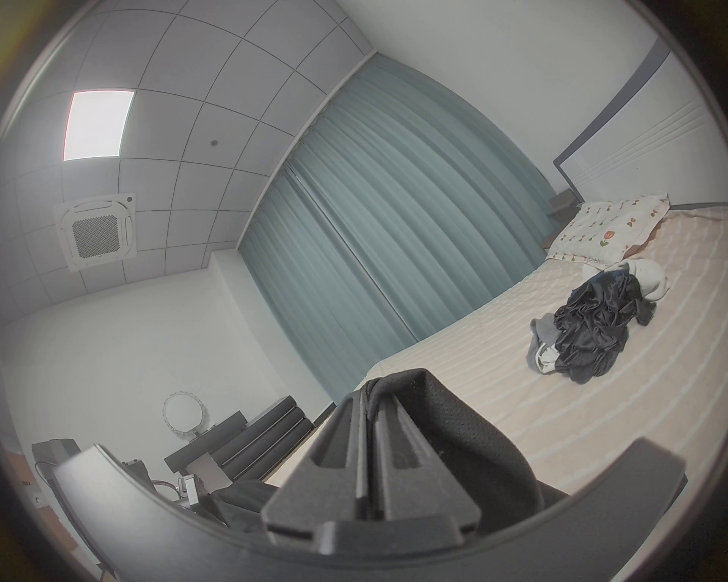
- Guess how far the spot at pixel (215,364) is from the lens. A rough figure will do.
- 212 centimetres.
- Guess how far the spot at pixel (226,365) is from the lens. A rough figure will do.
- 221 centimetres.
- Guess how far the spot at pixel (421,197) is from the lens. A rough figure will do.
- 151 centimetres.
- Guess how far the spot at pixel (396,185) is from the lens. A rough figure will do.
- 158 centimetres.
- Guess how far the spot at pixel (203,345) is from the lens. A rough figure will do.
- 213 centimetres.
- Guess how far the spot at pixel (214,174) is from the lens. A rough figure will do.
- 160 centimetres.
